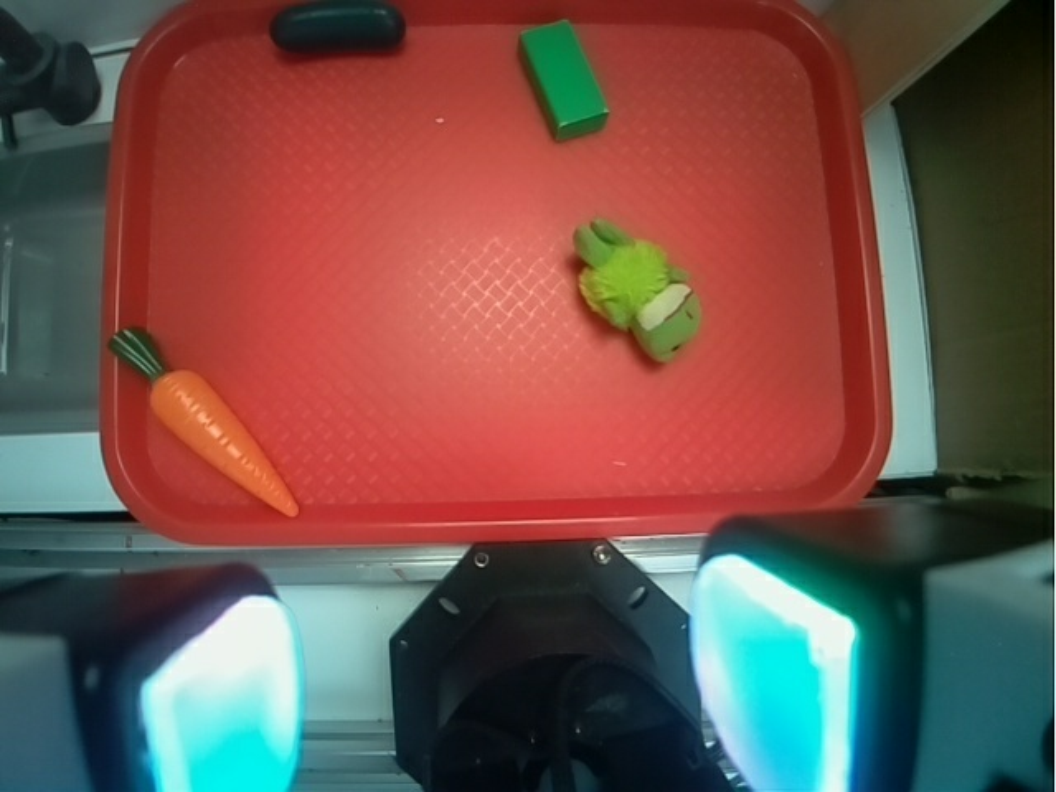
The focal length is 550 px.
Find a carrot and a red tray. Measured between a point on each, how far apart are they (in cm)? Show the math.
Carrot: pixel (212, 429), depth ≈ 25.6 cm
Red tray: pixel (497, 515), depth ≈ 27.0 cm
Offset in the image plane ≈ 14.3 cm
Depth offset = 27.0 - 25.6 = 1.4 cm
Distance = sqrt(offset in the image plane^2 + depth offset^2) = sqrt(14.3^2 + 1.4^2) = 14.4 cm
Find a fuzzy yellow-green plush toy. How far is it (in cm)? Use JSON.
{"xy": [639, 294], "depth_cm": 25.4}
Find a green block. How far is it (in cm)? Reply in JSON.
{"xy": [561, 80], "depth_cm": 28.0}
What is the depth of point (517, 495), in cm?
27.9
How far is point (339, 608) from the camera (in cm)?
27.4
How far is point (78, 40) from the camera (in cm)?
28.5
